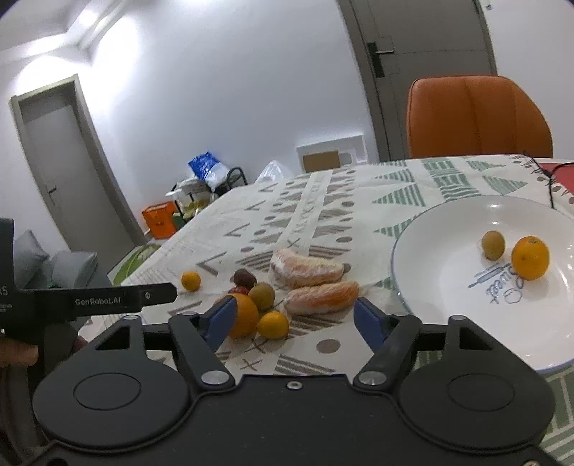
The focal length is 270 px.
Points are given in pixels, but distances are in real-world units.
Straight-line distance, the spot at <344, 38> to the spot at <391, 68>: 1.1 feet.
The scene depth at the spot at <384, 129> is 5.0 feet.
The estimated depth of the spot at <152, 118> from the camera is 6.3 feet.
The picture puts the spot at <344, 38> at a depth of 4.1 feet.
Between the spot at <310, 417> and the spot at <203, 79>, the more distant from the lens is the spot at <203, 79>.
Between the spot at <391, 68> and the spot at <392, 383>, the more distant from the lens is the spot at <391, 68>.
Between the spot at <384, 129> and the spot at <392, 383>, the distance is 5.6 feet.
